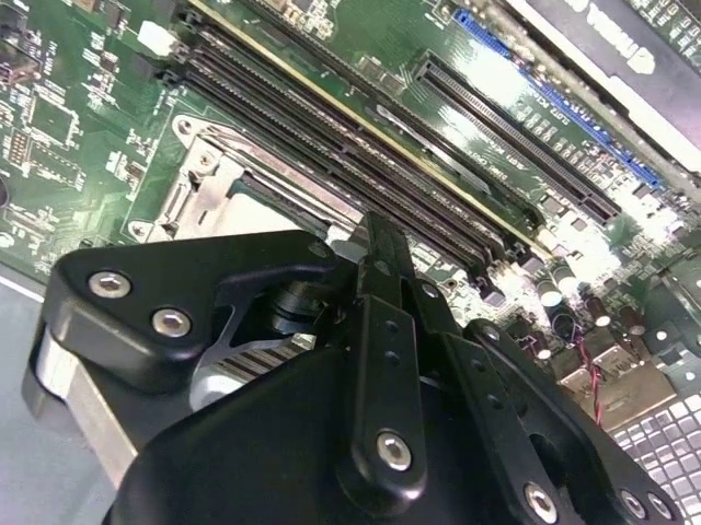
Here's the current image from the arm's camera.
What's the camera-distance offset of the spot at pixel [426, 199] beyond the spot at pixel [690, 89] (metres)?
0.092

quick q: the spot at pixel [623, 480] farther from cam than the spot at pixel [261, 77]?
no

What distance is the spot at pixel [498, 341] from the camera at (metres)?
0.115

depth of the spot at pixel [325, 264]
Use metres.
0.109

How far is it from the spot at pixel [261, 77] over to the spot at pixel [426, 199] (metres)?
0.075

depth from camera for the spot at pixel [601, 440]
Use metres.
0.091

